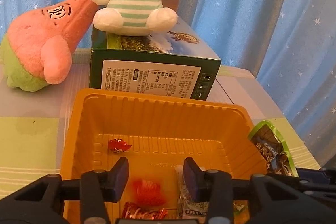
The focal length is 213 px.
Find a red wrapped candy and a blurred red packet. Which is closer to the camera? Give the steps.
Red wrapped candy: at (119, 145), depth ≈ 28.9 cm
Blurred red packet: at (148, 190), depth ≈ 23.6 cm
Compare the depths: 23.6 < 28.9
Closer: blurred red packet
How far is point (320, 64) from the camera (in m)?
0.62
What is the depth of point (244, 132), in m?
0.32
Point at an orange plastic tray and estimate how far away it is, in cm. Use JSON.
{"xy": [162, 115], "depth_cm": 31.8}
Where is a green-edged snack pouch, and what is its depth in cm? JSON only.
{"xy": [273, 149], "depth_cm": 17.8}
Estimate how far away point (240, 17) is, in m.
0.58
